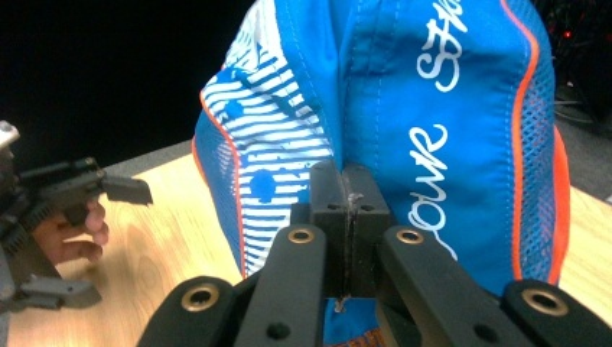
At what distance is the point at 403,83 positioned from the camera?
0.367ft

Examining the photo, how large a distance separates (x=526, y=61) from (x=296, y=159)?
0.326 ft

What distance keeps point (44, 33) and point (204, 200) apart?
2.557 ft

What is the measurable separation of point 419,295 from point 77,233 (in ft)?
1.148

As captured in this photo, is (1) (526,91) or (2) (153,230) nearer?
(1) (526,91)

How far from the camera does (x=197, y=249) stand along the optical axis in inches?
13.92

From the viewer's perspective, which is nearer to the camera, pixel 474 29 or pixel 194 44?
pixel 474 29

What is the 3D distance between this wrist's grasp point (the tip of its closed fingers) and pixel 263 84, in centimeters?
4.6

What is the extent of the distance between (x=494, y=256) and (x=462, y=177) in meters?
0.033

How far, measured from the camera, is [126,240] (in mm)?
369

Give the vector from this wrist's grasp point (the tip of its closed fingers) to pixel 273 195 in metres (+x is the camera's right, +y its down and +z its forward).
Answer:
(-0.021, 0.002, 0.003)

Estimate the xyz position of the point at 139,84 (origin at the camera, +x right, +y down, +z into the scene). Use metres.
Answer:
(-0.542, -0.289, 1.018)

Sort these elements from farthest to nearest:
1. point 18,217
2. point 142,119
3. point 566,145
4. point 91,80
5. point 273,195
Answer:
point 566,145 > point 142,119 > point 91,80 > point 18,217 > point 273,195

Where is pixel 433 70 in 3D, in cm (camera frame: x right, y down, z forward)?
(5.2, -4.2, 12.7)

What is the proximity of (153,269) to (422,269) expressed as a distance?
34.2 centimetres

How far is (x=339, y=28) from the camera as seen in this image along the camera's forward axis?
0.347 feet

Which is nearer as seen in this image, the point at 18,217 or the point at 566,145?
the point at 18,217

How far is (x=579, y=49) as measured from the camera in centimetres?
146.1

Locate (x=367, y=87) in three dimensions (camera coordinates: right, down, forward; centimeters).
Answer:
(2.2, -3.0, 11.1)

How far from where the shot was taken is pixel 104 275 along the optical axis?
1.096 feet

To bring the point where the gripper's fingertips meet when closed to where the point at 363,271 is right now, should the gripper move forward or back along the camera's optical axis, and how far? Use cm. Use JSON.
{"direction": "back", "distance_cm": 2.8}

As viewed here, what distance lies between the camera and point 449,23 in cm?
12.2

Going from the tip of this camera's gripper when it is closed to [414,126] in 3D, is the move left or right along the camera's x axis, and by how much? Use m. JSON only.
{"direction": "right", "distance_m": 0.031}

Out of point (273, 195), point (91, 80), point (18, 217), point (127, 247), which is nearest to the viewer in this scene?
point (273, 195)

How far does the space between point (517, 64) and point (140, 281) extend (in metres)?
0.363

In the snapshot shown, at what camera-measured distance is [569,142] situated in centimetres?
140.8

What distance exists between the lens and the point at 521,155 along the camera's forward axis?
13.0cm
